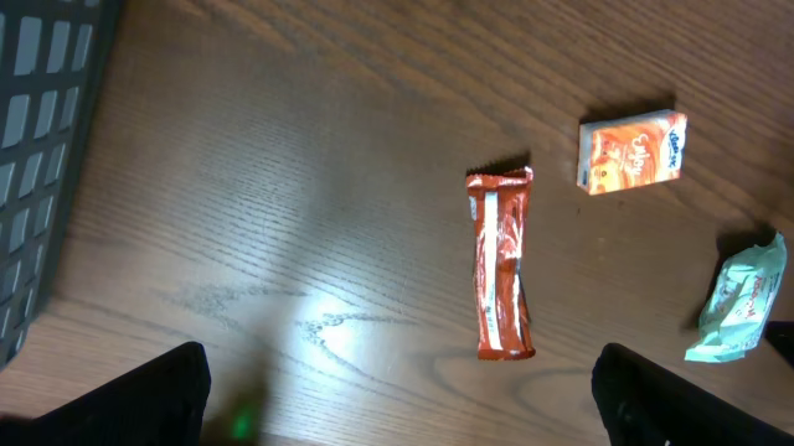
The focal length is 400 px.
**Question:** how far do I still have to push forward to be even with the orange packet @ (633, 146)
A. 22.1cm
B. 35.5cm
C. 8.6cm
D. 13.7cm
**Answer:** A. 22.1cm

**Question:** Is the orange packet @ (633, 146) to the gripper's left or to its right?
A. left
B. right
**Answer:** B. right

